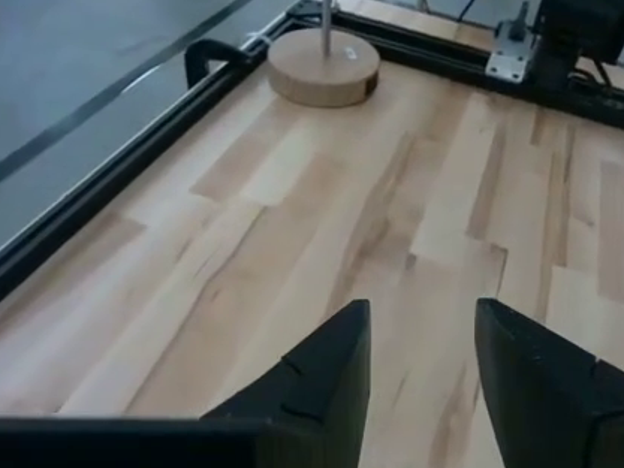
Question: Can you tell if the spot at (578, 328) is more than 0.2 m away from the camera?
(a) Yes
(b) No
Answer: a

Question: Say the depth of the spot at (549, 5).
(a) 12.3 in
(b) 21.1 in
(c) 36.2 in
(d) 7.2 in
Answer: b

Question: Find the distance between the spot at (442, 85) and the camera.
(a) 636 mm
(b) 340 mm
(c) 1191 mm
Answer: a

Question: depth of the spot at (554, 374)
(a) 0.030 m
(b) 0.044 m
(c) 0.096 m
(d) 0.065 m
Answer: d

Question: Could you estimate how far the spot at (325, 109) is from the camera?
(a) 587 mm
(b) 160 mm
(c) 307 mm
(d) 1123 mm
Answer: a

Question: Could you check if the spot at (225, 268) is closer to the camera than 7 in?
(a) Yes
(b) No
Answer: b

